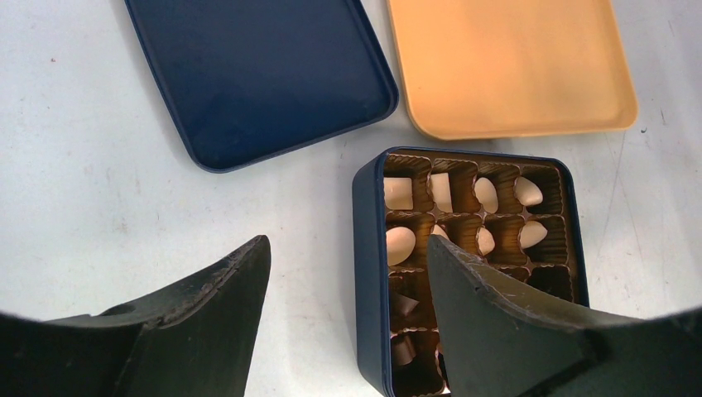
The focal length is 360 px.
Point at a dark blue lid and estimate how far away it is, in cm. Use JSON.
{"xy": [271, 70], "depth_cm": 29.9}
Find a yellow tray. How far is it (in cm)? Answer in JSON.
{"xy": [515, 69], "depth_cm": 38.4}
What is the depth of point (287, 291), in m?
0.275
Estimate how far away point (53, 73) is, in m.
0.249
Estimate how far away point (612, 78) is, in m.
0.430
